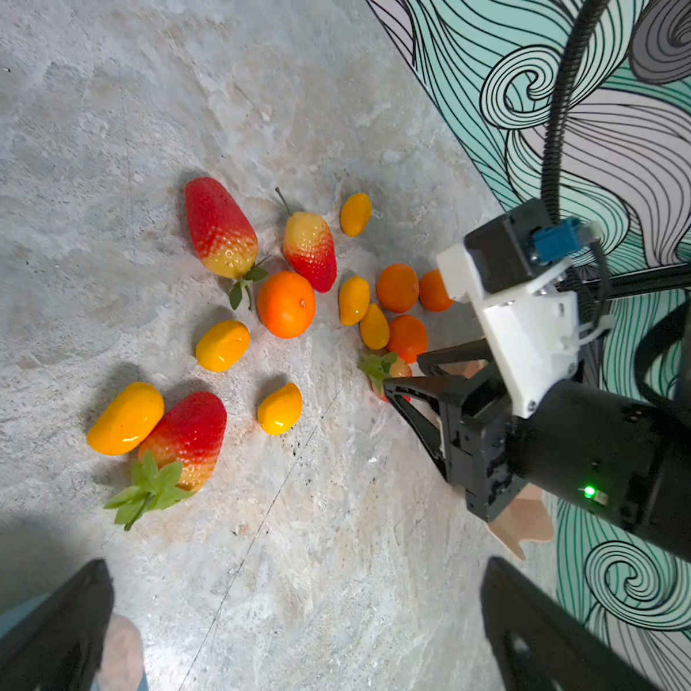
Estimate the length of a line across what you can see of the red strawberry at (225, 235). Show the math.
Actual span: about 3.7 cm
Edge pixels: (197, 255), (248, 220)
Span in pixels = sqrt((248 - 197)^2 + (255 - 220)^2) = 62 px
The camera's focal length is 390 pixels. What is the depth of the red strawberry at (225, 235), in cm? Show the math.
Distance from the camera = focal length * actual span / span in pixels = 390 * 3.7 / 62 = 23.3 cm
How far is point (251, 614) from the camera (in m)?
0.254
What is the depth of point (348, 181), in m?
0.356
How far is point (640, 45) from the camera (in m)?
0.424
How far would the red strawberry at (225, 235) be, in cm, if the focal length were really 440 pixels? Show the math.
Distance from the camera = focal length * actual span / span in pixels = 440 * 3.7 / 62 = 26.3 cm
